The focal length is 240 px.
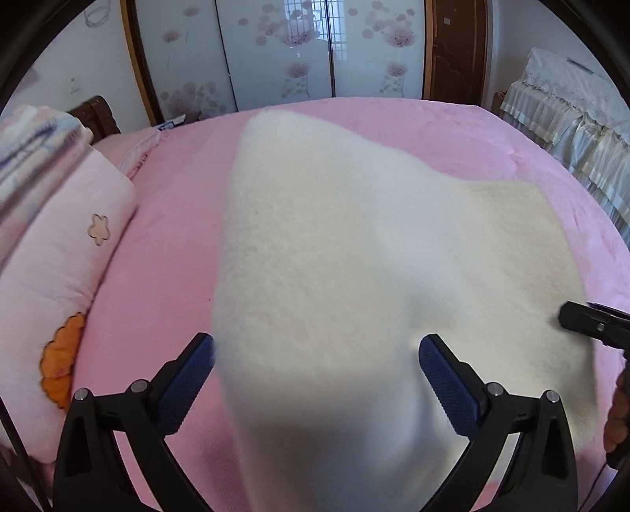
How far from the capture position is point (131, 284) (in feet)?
1.11

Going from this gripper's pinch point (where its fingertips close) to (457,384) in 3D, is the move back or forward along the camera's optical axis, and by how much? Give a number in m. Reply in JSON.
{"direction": "back", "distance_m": 0.059}

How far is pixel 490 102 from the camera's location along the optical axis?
1.69 meters

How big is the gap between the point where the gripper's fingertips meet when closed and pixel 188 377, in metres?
0.07

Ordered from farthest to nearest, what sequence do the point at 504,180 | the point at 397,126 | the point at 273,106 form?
the point at 273,106, the point at 397,126, the point at 504,180

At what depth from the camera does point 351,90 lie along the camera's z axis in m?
1.39

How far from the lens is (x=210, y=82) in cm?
121.9

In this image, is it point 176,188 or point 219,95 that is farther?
point 219,95

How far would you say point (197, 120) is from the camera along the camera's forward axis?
1.31 metres

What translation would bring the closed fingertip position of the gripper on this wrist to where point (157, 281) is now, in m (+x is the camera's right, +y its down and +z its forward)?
(-0.256, -0.012, 0.208)

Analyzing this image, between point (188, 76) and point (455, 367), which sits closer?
point (455, 367)

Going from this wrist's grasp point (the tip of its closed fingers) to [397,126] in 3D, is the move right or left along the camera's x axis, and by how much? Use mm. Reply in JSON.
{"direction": "right", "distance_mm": 267}

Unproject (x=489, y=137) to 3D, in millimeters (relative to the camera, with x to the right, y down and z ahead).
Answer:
(653, -483, 627)

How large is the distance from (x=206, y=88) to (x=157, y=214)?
1.45 meters

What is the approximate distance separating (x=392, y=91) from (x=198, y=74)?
141.8cm

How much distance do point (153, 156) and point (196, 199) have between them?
53.0 cm

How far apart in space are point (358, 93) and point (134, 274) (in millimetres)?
1776

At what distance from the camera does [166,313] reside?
0.979ft

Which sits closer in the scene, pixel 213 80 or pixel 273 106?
pixel 273 106

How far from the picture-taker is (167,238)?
404 millimetres

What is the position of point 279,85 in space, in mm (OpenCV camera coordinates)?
(-237, -1264, 1326)

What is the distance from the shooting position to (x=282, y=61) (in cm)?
117.8

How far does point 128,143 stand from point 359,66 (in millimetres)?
1508

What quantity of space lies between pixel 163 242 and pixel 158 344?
21.6 centimetres

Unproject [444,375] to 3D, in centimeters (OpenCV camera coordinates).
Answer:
(5.5, 4.5, 8.3)

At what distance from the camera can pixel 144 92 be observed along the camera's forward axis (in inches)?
43.07

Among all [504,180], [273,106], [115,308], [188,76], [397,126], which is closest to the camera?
[115,308]
